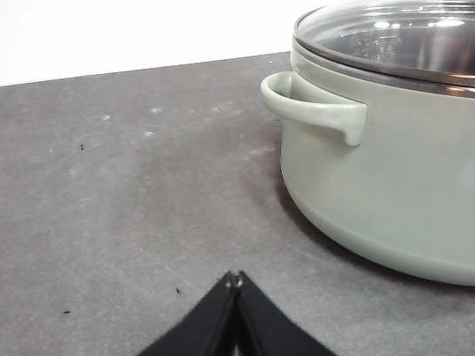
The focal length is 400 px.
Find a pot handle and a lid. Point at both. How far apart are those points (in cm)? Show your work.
Pot handle: pixel (338, 113), depth ≈ 21.2 cm
Lid: pixel (449, 38), depth ≈ 35.1 cm
Gap in the image plane ≈ 16.4 cm
Depth gap = 35.1 − 21.2 = 13.9 cm
Straight-line distance = √(gap in the image plane² + depth gap²) = √(16.4² + 13.9²) = 21.5 cm
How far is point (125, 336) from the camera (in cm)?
24.5
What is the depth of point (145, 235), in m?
0.324
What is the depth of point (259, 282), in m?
0.277
